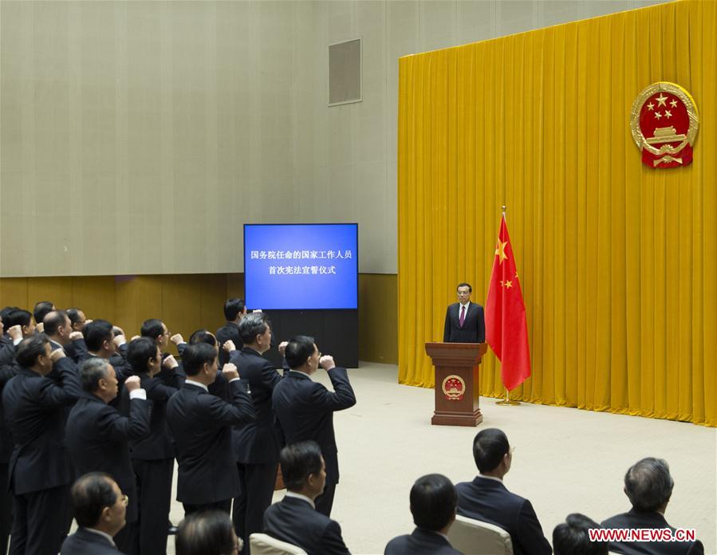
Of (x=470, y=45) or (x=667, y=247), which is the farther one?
(x=470, y=45)

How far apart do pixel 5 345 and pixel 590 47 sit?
23.5ft

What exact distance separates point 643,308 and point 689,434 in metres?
1.54

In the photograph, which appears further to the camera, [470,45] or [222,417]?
[470,45]

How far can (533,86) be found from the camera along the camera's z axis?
10.4m

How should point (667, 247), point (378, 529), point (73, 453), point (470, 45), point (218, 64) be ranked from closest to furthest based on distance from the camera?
point (73, 453), point (378, 529), point (667, 247), point (470, 45), point (218, 64)

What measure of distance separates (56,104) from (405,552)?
1062cm

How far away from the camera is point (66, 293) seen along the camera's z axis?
40.6 feet

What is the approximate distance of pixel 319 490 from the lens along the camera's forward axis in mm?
3334

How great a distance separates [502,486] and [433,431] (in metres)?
5.27

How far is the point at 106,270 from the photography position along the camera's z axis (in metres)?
12.4

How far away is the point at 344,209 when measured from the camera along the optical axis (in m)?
13.6

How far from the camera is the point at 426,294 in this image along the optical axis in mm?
11633

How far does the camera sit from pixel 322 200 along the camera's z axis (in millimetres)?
13938

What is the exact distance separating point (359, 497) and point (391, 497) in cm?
24

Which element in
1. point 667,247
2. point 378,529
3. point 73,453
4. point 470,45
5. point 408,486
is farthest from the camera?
point 470,45

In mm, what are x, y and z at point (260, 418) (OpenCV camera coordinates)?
(-562, 806, 4945)

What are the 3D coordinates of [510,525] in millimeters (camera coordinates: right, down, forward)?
(588, 958, 3330)

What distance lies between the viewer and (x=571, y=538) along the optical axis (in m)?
2.79

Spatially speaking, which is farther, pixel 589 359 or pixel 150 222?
pixel 150 222

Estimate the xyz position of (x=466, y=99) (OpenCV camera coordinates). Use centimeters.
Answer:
(140, -231, 1117)

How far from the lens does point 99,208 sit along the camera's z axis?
12281 mm

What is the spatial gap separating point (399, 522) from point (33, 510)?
2395 millimetres
